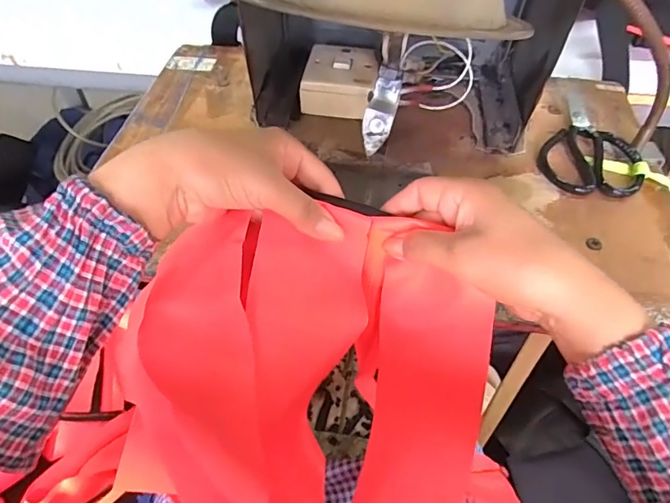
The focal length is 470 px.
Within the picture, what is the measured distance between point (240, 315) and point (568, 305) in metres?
0.187

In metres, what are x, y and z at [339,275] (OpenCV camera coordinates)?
(0.003, 0.016, 0.312)

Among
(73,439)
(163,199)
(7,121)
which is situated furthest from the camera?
(7,121)

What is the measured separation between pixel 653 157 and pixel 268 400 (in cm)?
50.0

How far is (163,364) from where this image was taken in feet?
0.990

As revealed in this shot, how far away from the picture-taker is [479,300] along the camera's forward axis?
0.996ft

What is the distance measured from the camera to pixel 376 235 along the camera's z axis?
327 millimetres

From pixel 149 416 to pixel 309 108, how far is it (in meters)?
0.369

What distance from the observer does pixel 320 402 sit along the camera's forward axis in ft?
1.631

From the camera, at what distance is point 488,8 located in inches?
11.35

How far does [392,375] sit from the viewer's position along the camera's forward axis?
355 mm

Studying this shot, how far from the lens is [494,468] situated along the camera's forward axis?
15.40 inches

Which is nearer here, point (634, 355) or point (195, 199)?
point (634, 355)

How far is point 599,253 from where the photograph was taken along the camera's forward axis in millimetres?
439

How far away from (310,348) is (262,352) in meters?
0.031

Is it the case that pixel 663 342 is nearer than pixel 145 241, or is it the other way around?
pixel 663 342

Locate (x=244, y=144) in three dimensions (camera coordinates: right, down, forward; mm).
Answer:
(-55, -65, 284)

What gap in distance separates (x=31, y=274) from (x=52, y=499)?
0.325 meters

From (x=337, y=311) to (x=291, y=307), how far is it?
0.102ft

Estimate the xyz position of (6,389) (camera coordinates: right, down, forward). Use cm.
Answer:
(-15.5, 6.5, 22.0)

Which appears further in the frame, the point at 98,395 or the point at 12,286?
the point at 98,395

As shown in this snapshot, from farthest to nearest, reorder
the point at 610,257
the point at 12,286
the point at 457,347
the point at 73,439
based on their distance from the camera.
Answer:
the point at 73,439 → the point at 610,257 → the point at 457,347 → the point at 12,286

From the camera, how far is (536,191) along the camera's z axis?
19.22 inches
